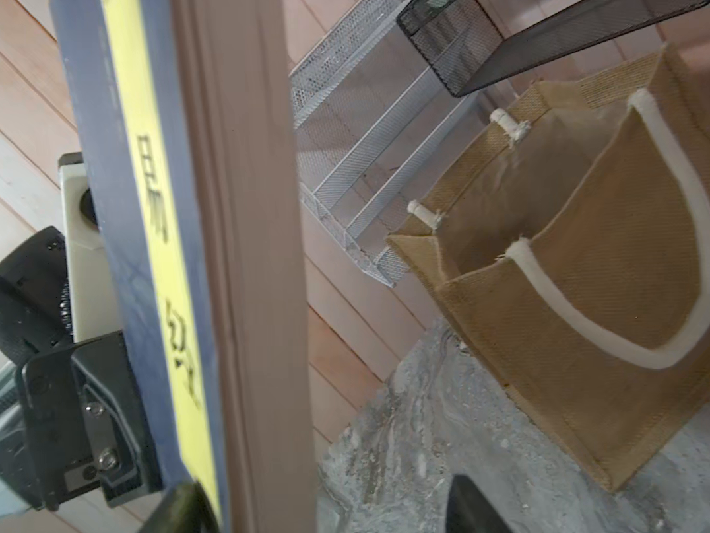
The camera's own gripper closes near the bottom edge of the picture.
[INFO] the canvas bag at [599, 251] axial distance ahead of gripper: 0.254 metres
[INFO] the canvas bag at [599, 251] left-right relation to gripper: Right
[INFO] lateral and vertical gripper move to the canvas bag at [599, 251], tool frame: Right by 0.213 metres / down by 0.069 metres
